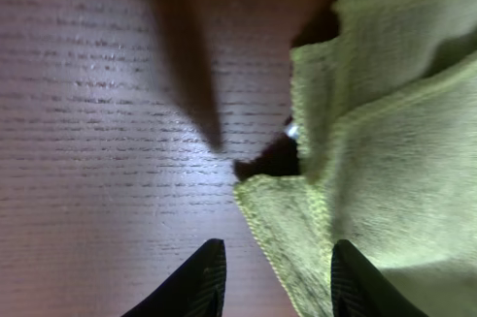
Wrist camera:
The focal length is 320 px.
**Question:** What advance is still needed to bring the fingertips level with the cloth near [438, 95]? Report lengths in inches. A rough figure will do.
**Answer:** 1

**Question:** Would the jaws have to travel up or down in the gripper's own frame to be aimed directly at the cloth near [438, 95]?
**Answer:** up

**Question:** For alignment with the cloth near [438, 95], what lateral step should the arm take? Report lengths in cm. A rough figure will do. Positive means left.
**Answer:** -5

